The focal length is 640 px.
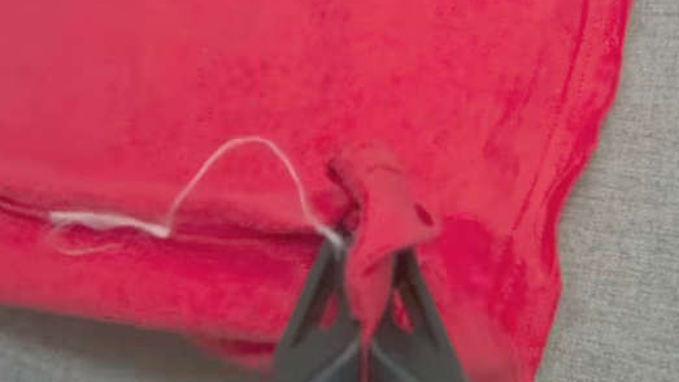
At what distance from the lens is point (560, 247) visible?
16.9 cm

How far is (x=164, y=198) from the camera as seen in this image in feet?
0.619

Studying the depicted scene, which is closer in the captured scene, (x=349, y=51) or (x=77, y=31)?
(x=349, y=51)

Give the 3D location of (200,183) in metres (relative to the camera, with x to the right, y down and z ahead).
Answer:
(-0.042, -0.002, 0.194)

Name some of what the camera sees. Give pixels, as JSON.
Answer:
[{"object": "loose white thread", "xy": [122, 222]}]

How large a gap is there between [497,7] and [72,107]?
15.6 cm

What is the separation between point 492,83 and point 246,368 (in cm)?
11.1

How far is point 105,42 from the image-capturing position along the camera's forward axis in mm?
254

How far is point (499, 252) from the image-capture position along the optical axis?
0.160 metres

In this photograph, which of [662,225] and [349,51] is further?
[349,51]

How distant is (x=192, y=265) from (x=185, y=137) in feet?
0.171

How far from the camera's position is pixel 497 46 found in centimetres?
20.3

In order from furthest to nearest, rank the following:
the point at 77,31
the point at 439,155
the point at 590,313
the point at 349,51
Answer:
1. the point at 77,31
2. the point at 349,51
3. the point at 439,155
4. the point at 590,313

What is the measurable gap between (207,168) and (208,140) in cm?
1.2

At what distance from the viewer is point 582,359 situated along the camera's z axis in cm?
15.4

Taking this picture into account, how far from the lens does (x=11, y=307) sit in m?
0.213

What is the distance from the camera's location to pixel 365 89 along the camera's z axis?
0.668ft

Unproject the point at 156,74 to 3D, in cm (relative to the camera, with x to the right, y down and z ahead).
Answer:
(-6.7, -4.3, 23.5)
